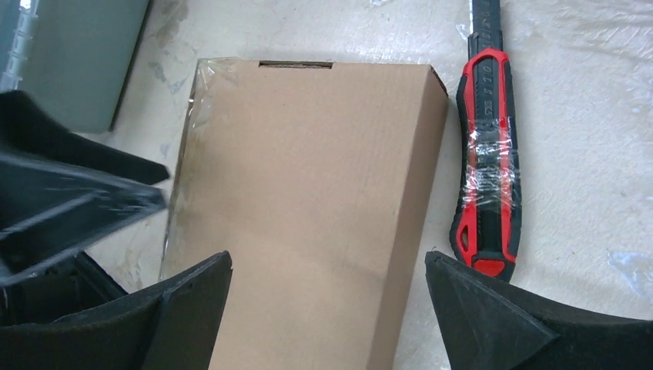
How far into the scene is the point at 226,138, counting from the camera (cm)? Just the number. 24.2
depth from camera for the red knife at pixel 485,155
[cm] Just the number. 20.2
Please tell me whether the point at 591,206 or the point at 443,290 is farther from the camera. point at 591,206
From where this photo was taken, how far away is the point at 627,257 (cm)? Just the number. 18.3
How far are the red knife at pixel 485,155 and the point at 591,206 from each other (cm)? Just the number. 6.5
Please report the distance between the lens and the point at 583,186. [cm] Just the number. 19.4
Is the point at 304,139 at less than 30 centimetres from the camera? yes
